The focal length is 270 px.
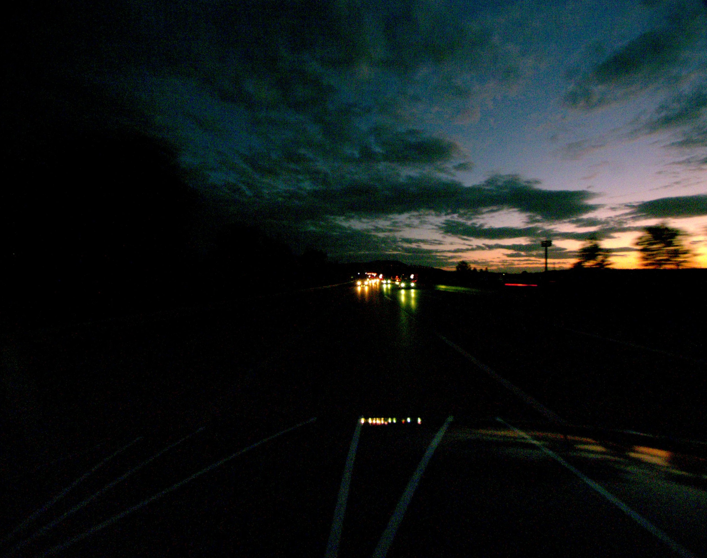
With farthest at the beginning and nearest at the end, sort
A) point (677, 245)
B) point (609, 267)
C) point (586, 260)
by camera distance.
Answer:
point (586, 260) > point (609, 267) > point (677, 245)

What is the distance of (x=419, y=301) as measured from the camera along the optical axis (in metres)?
18.3

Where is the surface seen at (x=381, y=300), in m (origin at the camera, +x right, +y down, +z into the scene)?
(2.99, 1.72, 20.74)

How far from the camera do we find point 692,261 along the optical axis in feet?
84.5

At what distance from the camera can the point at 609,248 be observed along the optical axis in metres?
34.7

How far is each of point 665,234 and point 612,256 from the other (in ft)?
29.2

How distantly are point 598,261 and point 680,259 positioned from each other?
10908 mm

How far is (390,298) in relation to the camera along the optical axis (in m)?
22.0

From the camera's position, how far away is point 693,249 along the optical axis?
82.9ft

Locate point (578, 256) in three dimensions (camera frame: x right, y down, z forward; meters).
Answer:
(35.15, -3.34, 37.35)

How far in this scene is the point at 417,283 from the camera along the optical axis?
50283 millimetres

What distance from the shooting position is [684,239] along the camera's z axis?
1022 inches

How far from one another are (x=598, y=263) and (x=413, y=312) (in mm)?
41065

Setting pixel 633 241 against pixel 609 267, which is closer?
pixel 633 241

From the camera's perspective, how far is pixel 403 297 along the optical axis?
23517mm

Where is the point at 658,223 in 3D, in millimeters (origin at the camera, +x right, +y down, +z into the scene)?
(34843, -6143, 27119)

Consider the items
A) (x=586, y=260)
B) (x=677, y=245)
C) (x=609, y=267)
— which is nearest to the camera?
(x=677, y=245)

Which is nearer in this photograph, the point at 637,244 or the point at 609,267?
the point at 637,244

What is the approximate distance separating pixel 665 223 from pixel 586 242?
9249 millimetres

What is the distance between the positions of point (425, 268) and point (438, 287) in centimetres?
2495

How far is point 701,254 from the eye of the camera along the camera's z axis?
25196 mm

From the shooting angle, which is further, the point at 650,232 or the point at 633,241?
the point at 633,241

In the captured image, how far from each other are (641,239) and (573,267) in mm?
11085
